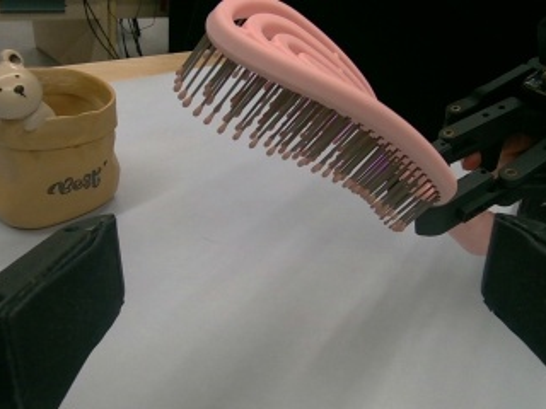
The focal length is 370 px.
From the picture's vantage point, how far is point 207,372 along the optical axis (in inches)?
7.55

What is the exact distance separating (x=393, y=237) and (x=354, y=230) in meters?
0.037

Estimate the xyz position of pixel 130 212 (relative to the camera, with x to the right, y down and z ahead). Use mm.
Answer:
(-103, 6, 265)

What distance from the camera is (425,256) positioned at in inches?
12.38

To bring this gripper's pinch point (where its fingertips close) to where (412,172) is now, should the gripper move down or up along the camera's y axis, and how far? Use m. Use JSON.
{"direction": "up", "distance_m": 0.018}

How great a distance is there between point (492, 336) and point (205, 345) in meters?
0.202

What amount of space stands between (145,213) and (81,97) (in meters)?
0.091

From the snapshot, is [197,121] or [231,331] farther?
[197,121]

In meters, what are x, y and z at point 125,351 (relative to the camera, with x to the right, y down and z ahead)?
(-0.076, 0.076, 0.188)

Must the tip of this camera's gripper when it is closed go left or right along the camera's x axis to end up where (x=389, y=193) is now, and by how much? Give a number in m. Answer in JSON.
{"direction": "right", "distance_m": 0.037}

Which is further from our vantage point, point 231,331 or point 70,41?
point 70,41

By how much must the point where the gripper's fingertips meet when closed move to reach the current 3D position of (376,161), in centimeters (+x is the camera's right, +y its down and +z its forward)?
(2.8, -2.2, 1.2)

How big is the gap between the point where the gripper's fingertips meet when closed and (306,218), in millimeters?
201

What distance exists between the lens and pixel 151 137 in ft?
1.138

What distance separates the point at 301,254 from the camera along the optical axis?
0.278m

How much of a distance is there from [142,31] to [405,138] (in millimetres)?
1941

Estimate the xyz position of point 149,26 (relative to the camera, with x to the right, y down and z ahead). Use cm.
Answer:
(-61.2, -88.1, 180.4)

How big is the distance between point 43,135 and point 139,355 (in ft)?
0.419

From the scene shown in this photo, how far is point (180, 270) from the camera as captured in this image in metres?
0.237

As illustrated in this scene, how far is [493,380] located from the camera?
23.5cm

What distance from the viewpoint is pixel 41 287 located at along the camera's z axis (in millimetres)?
60

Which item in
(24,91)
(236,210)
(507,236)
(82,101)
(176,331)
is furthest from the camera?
(236,210)

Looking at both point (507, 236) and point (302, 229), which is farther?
point (302, 229)

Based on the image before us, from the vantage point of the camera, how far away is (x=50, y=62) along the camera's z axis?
1.705 metres

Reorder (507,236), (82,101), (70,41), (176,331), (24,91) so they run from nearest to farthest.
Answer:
1. (507,236)
2. (24,91)
3. (176,331)
4. (82,101)
5. (70,41)

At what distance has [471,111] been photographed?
0.217m

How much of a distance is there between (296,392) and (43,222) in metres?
0.180
